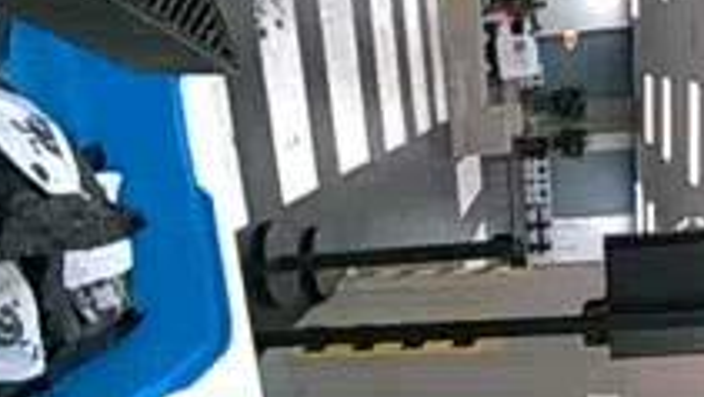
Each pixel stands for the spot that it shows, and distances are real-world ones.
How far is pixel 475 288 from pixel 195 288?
2618 millimetres

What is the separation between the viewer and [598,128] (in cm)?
941.9

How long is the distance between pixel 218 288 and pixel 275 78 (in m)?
2.43

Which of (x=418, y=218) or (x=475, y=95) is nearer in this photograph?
(x=418, y=218)

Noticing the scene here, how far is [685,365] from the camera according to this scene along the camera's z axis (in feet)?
7.91

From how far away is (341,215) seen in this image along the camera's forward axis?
359.7 cm

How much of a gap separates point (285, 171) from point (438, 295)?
0.81m

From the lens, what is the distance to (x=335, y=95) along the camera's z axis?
142.53 inches

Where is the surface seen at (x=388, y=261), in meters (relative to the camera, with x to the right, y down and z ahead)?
(0.140, 0.235, 2.675)

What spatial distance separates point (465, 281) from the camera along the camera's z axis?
10.457 ft

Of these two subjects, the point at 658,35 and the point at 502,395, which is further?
the point at 658,35

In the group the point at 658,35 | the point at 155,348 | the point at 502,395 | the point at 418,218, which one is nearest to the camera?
the point at 155,348

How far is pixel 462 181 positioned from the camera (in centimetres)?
739.0

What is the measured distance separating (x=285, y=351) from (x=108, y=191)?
7.675ft

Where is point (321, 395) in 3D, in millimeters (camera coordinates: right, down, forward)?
(-112, 763, 2808)

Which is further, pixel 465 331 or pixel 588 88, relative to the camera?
pixel 588 88

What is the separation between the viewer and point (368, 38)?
4.27 m

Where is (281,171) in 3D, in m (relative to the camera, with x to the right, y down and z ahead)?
(-0.256, -0.098, 2.919)

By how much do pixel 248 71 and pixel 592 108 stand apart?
7558mm

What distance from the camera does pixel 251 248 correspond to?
2604 mm

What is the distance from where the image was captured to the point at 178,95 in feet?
1.76

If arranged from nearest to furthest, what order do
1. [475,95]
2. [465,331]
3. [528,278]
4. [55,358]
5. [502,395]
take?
1. [55,358]
2. [465,331]
3. [502,395]
4. [528,278]
5. [475,95]

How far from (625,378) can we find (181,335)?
2.30m
